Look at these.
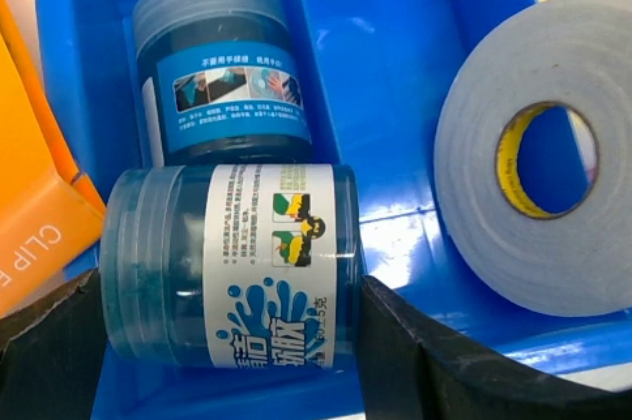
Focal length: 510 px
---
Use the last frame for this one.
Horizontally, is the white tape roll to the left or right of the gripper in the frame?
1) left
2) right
2)
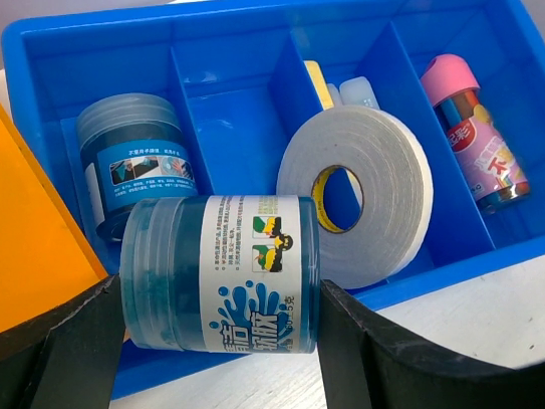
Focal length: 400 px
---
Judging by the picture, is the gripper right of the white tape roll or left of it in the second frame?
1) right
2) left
2)
